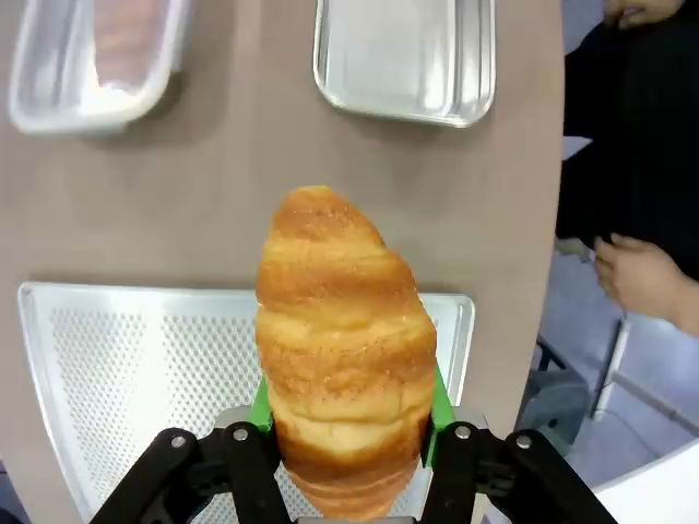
Operator: If you stretched a string from point <216, 58> straight to point <365, 164>, how long would it be (meters)? Number only.
Robot: 0.145
Operator: point <216, 58> further than 0.11 m from cam
True or false?
Robot: True
Operator: distance camera point <214, 54>
Report lengths in meters. Number only.
Robot: 0.261
Operator: Which sits further from the lens, point <365, 164> or point <352, 242>?
Robot: point <365, 164>
Operator: Give me the difference in range between point <46, 194> and point <344, 337>, the first being farther. Report lengths in meters. Number only.
Robot: 0.160
Operator: how far is point <214, 54> from point <46, 194> in real life
Report lengths in meters. Number only.
Robot: 0.183
